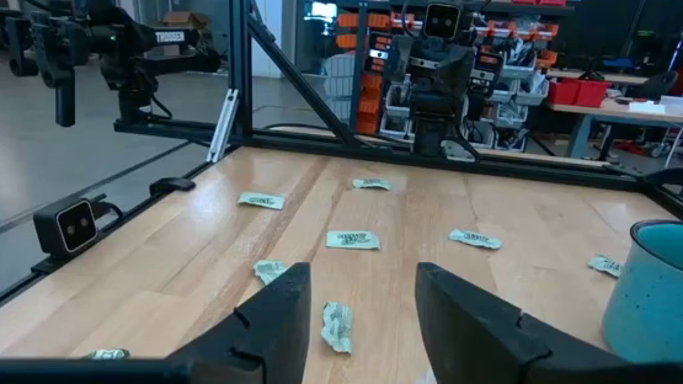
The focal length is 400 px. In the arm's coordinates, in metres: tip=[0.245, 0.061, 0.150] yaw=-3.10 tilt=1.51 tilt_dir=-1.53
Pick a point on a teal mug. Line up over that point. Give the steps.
Teal mug: pixel (659, 319)
Where the gripper would land: below the picture
Offset right in the picture ≈ 0.232 m
Offset up in the picture ≈ 0.131 m
Picture right, in the arm's axes = (cos(yaw), sin(yaw)) = (cos(-3.10), sin(-3.10)) = (-0.999, -0.042)
Picture up, in the arm's axes = (-sin(yaw), cos(yaw)) = (0.042, -0.999)
Move = offset right · picture right + offset up · picture up = 0.232 · (-0.999, -0.042) + 0.131 · (0.042, -0.999) = (-0.226, -0.141) m
Goal = tip + move = (0.245, 0.061) + (-0.226, -0.141) = (0.019, -0.080) m
Length of the move = √((-0.226)² + (-0.141)²) = 0.266 m
Lined up before moving (within 0.02 m)? 0.266 ≥ 0.02, so no
